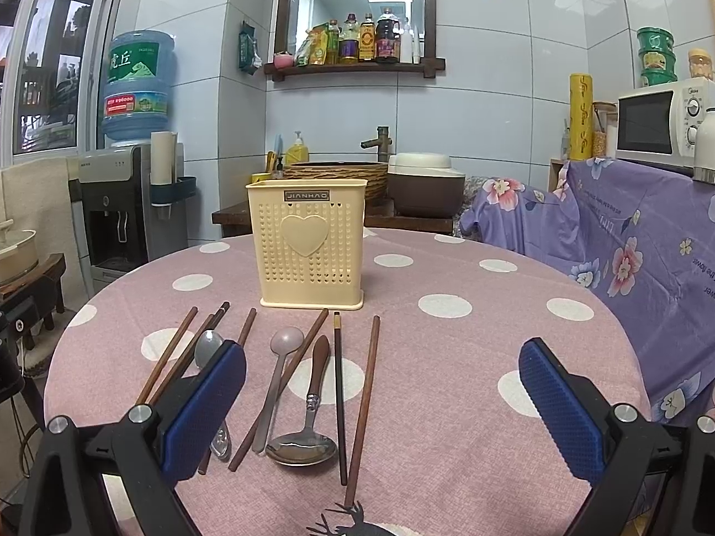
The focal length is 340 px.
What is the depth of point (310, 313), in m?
0.408
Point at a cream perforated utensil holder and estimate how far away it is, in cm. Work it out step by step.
Pixel: (309, 241)
Endpoints: (254, 242), (361, 244)
Size in pixels = √((361 − 254)² + (244 − 242)²) = 107 px
Real size ≈ 13.1 cm
Depth = focal length × real size / size in pixels = 340 × 13.1 / 107 = 41.6 cm
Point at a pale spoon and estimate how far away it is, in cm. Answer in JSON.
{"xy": [286, 338], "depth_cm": 32.3}
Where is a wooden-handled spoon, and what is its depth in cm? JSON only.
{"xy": [306, 446], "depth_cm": 18.5}
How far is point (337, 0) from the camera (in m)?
1.247
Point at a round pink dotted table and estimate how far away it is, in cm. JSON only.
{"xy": [464, 440], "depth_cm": 21.2}
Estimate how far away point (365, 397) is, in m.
0.260
